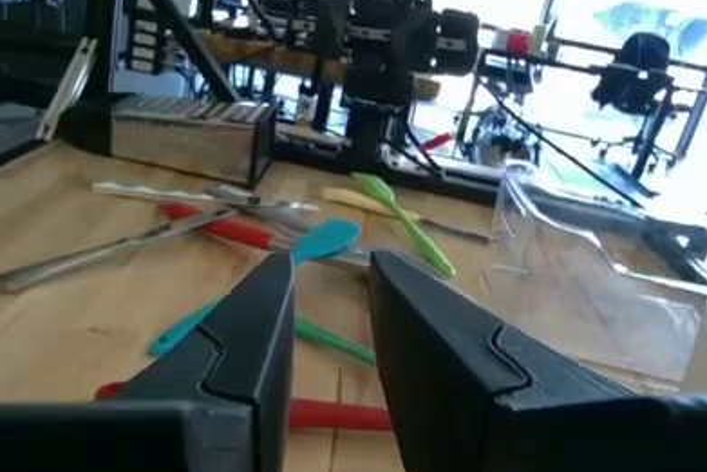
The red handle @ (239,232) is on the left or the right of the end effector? I'd say left.
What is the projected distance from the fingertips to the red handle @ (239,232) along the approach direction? Close to 0.366 m.
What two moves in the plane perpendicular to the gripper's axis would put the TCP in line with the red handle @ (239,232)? Move the gripper 0.051 m left and 0.163 m down.
